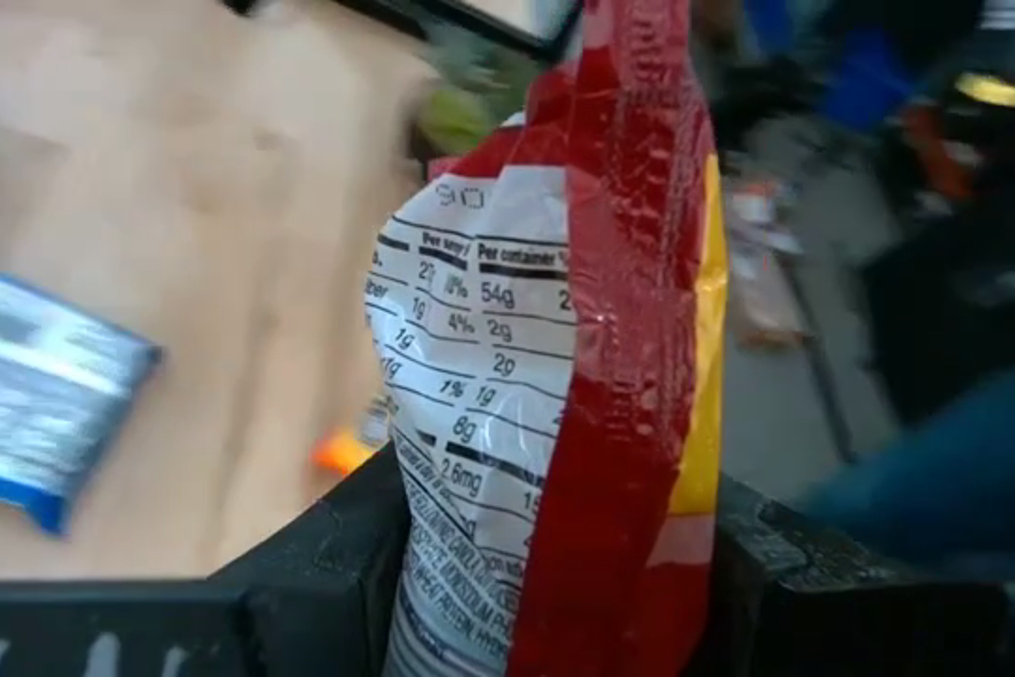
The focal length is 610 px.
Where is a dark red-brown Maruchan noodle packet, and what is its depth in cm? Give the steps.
Location: (547, 275)
Opposite edges: (376, 338), (720, 338)
Size in the image = 720 - 376 = 344 px
True size ≈ 3.9 cm
Depth = focal length × true size / size in the image = 610 × 3.9 / 344 = 6.9 cm
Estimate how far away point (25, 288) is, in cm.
31.1
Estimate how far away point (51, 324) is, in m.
0.309
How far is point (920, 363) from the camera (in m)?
2.100
